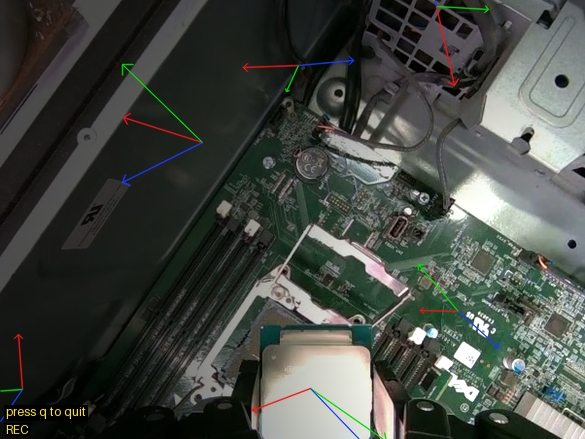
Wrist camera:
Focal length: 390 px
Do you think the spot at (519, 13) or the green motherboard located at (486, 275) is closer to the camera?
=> The spot at (519, 13)
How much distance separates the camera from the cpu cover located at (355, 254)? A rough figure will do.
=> About 7 inches
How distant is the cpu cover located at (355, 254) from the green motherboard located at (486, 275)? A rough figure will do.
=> About 4 inches
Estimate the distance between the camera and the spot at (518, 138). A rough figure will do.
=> About 6 inches
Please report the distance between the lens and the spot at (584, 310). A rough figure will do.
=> About 9 inches
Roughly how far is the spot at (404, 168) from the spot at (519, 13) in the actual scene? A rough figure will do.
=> About 4 inches
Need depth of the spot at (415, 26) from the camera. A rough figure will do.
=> About 9 inches
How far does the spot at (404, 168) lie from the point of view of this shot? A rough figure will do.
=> About 10 inches
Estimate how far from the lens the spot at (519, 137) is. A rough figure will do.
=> About 6 inches
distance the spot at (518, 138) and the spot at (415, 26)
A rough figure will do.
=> About 4 inches
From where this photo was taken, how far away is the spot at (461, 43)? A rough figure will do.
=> About 8 inches
